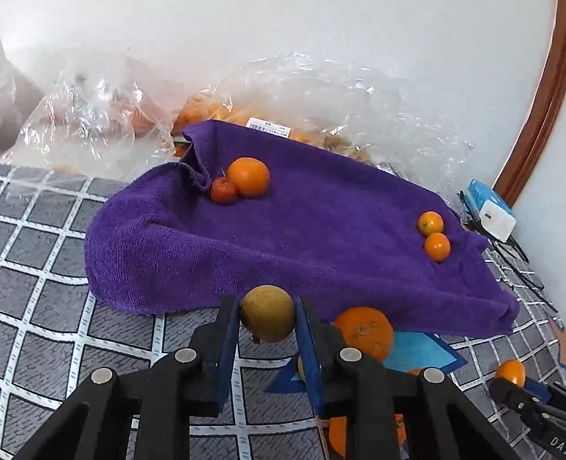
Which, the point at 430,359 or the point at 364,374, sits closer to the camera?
the point at 364,374

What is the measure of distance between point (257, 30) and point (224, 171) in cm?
25.7

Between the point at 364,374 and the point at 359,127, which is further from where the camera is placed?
the point at 359,127

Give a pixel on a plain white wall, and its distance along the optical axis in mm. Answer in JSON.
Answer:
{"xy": [271, 7], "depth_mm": 324}

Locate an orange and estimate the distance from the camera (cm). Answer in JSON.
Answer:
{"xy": [249, 176], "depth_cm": 23.8}

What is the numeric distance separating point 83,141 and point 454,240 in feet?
1.393

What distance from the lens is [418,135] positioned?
402mm

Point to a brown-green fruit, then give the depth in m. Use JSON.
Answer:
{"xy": [268, 313], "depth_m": 0.111}

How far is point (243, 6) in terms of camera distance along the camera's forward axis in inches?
12.47

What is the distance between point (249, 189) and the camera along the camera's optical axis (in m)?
0.241

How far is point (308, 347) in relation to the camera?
0.273 feet

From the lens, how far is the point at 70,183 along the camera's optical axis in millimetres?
180

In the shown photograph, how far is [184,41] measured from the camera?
0.338 metres

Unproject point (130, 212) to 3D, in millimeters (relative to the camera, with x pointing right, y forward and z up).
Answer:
(-85, 140, 10)

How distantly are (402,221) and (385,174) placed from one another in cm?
6.7

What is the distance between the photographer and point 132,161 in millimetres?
220

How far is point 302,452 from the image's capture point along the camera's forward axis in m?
0.105

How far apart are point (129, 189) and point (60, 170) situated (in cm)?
10.5

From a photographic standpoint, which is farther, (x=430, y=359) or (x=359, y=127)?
(x=359, y=127)

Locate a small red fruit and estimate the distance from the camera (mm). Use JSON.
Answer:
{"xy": [224, 190], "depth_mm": 223}

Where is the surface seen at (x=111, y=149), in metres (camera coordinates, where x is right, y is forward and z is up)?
(-0.159, 0.217, 0.076)
